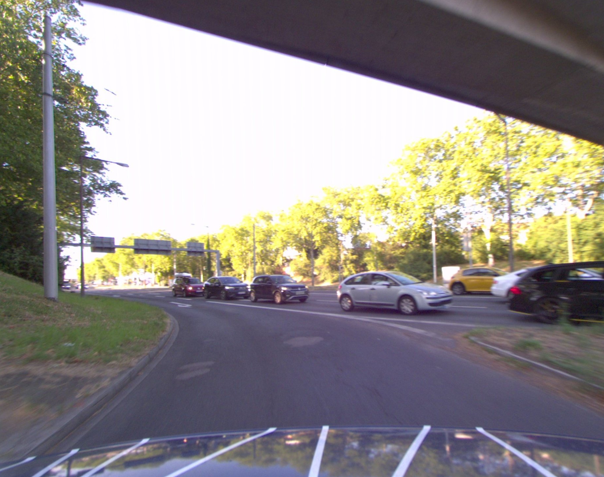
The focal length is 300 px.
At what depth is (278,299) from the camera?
15232 millimetres

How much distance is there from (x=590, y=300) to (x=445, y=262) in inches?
1759

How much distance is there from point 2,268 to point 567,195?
52451 mm

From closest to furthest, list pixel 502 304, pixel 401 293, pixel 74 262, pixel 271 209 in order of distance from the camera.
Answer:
pixel 401 293, pixel 502 304, pixel 74 262, pixel 271 209

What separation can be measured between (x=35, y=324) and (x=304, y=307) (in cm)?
936

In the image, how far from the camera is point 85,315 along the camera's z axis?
10937mm

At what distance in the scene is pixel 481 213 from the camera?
4327 cm

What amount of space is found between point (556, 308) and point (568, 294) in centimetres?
40

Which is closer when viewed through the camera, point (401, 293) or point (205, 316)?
point (401, 293)

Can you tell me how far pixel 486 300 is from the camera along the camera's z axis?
12666 millimetres

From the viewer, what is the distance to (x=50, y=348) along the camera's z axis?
5.44 metres

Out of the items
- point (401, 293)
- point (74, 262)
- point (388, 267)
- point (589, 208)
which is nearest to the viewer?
point (401, 293)

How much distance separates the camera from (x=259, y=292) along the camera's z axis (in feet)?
54.6

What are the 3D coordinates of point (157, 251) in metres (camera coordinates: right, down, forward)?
(-19.24, 1.90, 42.55)

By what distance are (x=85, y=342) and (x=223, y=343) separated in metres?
2.80

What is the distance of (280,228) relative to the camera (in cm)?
7686

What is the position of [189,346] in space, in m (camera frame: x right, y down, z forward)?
(-2.68, 2.61, 7.18)

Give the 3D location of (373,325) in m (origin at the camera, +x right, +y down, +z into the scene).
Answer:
(2.06, 2.46, 8.08)

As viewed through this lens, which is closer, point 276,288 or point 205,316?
point 205,316

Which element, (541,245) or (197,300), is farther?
(541,245)

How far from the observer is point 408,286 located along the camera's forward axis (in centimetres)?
935

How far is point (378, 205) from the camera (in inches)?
1862

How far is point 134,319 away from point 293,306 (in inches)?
267
